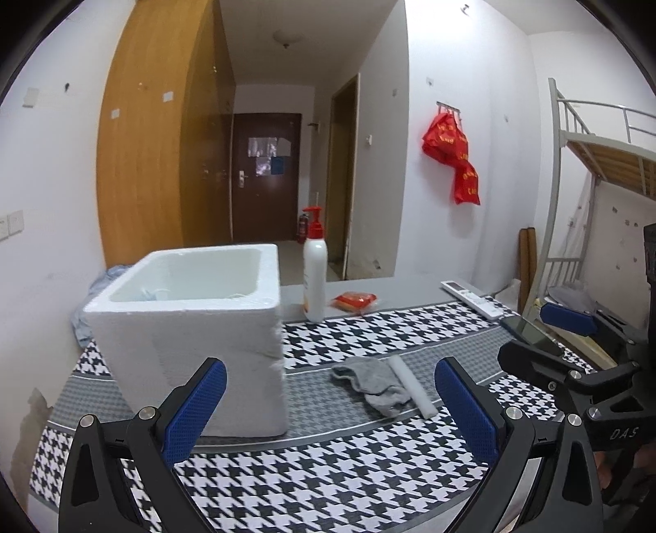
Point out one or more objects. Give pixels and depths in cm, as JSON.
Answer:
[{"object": "white foam strip", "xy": [412, 388], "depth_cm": 28.7}, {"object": "open white foam box", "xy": [193, 328], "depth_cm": 16.1}, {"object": "dark phone", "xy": [529, 328], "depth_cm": 41.1}, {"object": "crumpled grey sock", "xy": [373, 383], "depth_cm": 29.9}]

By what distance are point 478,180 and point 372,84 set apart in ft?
3.605

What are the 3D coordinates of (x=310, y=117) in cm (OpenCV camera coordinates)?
(-29.0, -255.6, 324.2)

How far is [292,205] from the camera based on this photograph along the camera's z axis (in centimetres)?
374.4

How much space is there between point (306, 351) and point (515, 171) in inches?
87.47

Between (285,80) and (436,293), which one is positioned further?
(285,80)

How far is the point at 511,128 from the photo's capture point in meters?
1.349

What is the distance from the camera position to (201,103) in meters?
1.270

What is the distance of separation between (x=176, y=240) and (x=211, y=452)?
52.28 inches

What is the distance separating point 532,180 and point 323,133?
243.4 cm

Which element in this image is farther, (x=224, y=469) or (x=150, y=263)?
(x=150, y=263)

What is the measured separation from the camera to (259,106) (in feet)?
9.765

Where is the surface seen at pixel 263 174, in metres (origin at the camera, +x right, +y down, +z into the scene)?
(-0.990, -1.650, 3.437)

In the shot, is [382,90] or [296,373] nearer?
[296,373]

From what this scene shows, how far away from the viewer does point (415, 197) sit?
1389 mm

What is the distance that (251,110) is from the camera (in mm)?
2972

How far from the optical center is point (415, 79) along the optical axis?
1.075 m

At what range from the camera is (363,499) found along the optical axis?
6.56 inches
